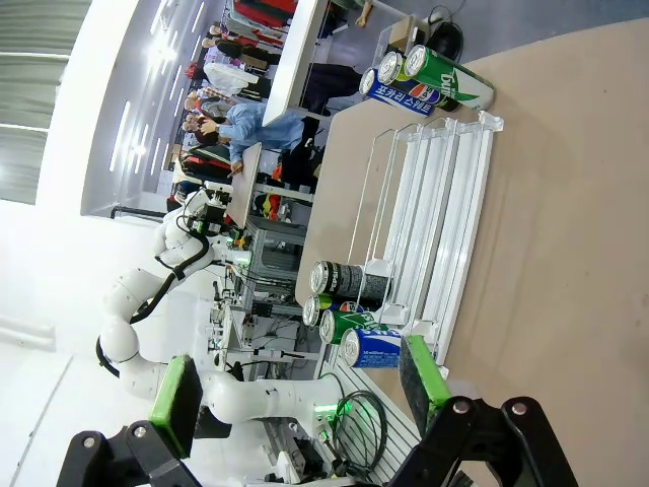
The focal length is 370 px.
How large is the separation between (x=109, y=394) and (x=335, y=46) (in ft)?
15.311

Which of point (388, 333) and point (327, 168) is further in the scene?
point (327, 168)

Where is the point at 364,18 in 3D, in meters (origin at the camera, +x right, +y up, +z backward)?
(0.388, 2.285, -3.106)

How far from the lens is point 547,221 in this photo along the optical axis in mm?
376

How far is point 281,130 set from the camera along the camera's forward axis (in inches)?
104.29

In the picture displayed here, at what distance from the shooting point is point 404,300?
0.610 m

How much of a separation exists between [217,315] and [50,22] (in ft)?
13.116

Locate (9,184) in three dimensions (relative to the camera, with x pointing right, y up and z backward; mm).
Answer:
(-3676, 789, -3109)

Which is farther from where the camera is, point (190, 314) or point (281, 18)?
point (281, 18)

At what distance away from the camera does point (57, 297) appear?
332.4cm

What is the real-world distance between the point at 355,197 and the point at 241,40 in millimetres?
4813

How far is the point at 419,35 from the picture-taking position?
2.142 meters

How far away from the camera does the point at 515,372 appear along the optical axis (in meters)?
0.381

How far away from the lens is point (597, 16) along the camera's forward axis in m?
0.995

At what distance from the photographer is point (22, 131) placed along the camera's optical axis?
10.048 ft

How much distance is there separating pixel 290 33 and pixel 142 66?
3140 millimetres

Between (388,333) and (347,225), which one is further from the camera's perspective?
(347,225)

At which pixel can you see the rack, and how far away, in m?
[436, 203], 0.569 m
